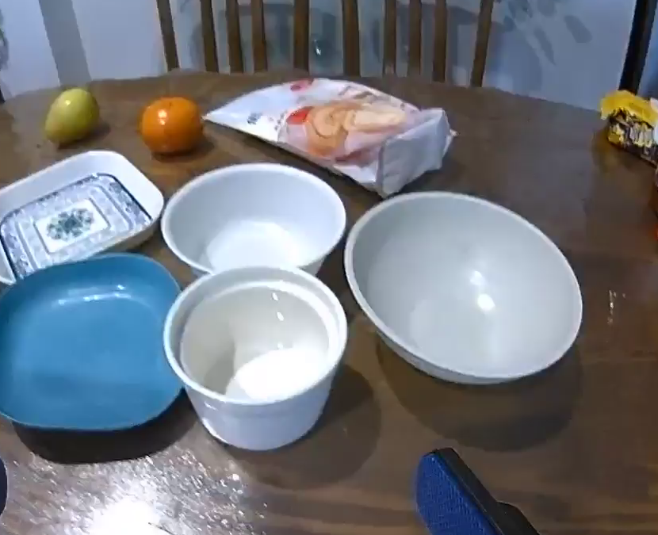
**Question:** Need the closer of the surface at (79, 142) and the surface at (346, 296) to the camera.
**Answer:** surface at (346, 296)

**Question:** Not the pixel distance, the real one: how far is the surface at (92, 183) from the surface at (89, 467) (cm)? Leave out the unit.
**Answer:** 27.6

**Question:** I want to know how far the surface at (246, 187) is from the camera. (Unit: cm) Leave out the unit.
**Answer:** 34.6

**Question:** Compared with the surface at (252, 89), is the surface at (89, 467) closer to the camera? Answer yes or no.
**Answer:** Yes.

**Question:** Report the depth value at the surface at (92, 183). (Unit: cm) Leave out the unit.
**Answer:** 40.2

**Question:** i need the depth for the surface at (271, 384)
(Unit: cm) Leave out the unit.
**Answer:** 26.0

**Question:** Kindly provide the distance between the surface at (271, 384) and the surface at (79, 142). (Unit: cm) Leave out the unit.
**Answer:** 37.7

